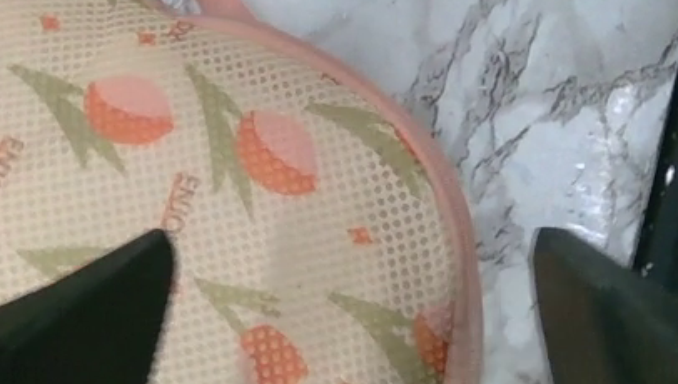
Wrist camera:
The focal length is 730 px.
Prompt: Depth reading at the point at (x=503, y=356)?
a: 24.9 centimeters
b: 14.5 centimeters
c: 8.4 centimeters
Response: a: 24.9 centimeters

Prompt: Ranking the point at (x=87, y=209) and the point at (x=483, y=212) by distance from the camera, which comes out farther?
a: the point at (x=483, y=212)
b: the point at (x=87, y=209)
Response: a: the point at (x=483, y=212)

Prompt: What's the depth of the point at (x=324, y=44) in this frame?
a: 83.3 centimeters
b: 27.3 centimeters
c: 145.5 centimeters
d: 47.7 centimeters
Response: b: 27.3 centimeters

Prompt: How far is the point at (x=483, y=212) from the point at (x=506, y=50)?
a: 6.2 centimeters
b: 12.5 centimeters
c: 3.1 centimeters
Response: a: 6.2 centimeters

